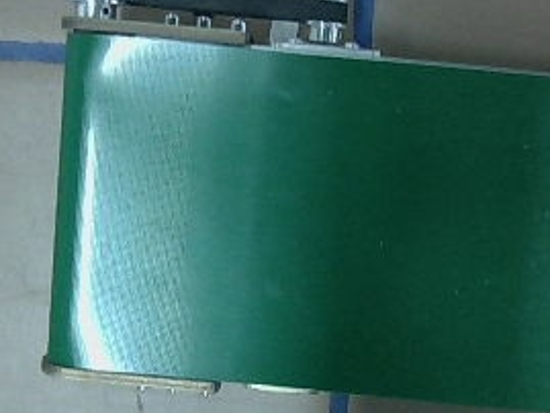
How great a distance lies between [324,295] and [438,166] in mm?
75

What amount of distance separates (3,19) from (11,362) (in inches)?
6.99

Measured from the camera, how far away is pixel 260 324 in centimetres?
41.9

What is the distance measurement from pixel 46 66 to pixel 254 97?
0.130 m

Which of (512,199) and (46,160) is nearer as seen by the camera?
(512,199)

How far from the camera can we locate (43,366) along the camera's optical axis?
0.427 metres

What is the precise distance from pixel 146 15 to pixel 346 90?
99 mm

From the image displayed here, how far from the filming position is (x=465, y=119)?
0.408 metres

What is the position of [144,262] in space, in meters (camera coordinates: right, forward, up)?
(-0.058, 0.418, -0.025)

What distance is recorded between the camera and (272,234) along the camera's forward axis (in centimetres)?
41.5

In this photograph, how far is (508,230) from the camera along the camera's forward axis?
413 mm

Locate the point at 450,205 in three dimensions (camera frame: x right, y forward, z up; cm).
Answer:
(7.7, 41.2, 0.0)

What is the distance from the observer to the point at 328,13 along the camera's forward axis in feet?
1.418

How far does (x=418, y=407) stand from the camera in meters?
0.498

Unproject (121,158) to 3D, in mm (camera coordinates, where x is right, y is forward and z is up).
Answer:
(-67, 413, 21)

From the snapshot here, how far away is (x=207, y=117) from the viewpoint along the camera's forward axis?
0.410 metres

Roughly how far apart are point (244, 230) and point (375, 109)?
0.077 meters

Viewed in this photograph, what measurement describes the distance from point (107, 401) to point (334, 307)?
0.507 feet

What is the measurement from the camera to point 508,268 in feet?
1.360

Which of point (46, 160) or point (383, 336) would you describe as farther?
point (46, 160)

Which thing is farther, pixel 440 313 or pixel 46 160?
pixel 46 160
